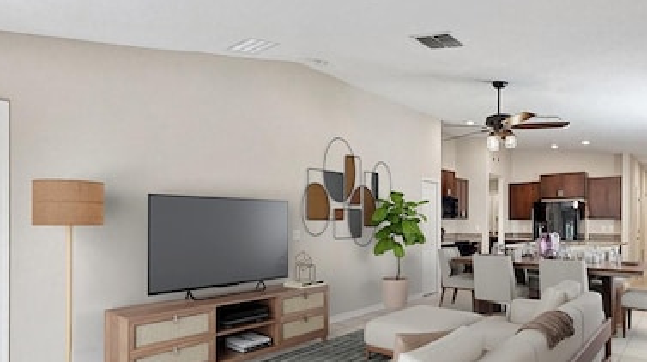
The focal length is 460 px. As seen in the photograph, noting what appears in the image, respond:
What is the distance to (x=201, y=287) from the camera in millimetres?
3849

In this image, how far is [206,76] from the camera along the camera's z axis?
4.37 meters

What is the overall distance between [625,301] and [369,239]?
2.93m

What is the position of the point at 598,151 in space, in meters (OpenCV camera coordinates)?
(5.47, -0.54, 9.44)

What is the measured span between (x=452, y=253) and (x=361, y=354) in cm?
274

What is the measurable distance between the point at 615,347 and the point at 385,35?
3.77 m

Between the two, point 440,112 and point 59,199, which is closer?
point 59,199

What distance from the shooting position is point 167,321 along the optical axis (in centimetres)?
334

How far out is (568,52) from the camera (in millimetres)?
3694

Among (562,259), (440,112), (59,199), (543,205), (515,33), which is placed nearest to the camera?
(59,199)

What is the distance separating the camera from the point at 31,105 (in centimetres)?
322

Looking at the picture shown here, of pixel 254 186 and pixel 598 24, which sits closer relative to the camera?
pixel 598 24

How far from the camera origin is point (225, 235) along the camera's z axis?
4074 millimetres

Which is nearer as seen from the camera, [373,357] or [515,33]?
[515,33]

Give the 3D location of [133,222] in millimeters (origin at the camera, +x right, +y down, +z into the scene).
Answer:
(-1567, 347, 3706)

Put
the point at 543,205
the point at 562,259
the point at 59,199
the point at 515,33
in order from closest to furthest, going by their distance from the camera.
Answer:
the point at 59,199
the point at 515,33
the point at 562,259
the point at 543,205

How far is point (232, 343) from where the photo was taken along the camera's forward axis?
3.83 metres

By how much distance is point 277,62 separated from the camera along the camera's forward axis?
16.7 ft

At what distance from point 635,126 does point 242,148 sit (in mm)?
5126

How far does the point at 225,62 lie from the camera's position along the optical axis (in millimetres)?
4564

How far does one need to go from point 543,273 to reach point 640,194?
7.58m

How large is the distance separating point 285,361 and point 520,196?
8.16 metres

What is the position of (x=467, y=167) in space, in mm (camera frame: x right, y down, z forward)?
(3039, -254, 9899)
